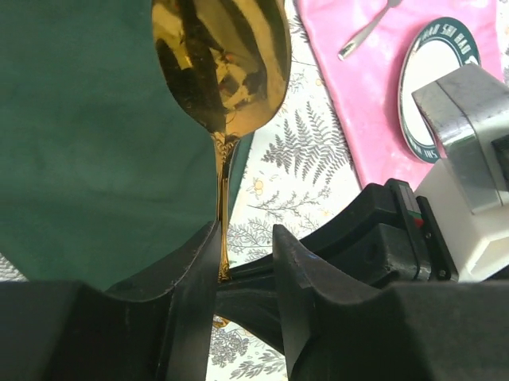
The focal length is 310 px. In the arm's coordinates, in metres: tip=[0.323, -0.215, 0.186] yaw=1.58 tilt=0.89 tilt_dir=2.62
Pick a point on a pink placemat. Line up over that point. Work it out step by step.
Pink placemat: pixel (361, 82)
Going straight down, the gripper lands at: (152, 191)
Offset right in the picture ≈ 0.257 m
Offset up in the picture ≈ 0.122 m
Picture right, in the arm's axes = (cos(yaw), sin(yaw)) = (cos(1.58), sin(1.58)) = (-0.009, 1.000)
Picture up, in the arm's axes = (-sin(yaw), cos(yaw)) = (-1.000, -0.009)
Move = offset right × picture right + offset up × picture up = 0.257 × (-0.009, 1.000) + 0.122 × (-1.000, -0.009) = (-0.124, 0.256) m
Goal = tip + move = (0.323, -0.215) + (-0.124, 0.256) = (0.199, 0.041) m
Length of the move = √((-0.124)² + 0.256²) = 0.284 m
Lined up already (within 0.02 m)? 0.284 ≥ 0.02, so no
